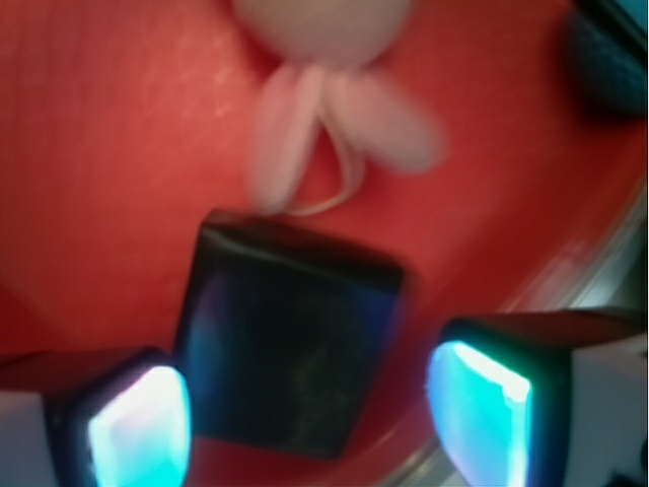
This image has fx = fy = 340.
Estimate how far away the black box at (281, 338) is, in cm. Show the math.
Physical span ≈ 4.2 cm
Endpoints: (181, 316), (381, 361)
Span in the image = √((381 − 181)² + (361 − 316)²) = 205 px
Distance from the camera = focal length × physical span ÷ span in the image = 340 × 4.2 ÷ 205 = 7.0 cm
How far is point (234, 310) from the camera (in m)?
0.07
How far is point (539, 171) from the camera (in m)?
0.10
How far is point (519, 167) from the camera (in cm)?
9.4
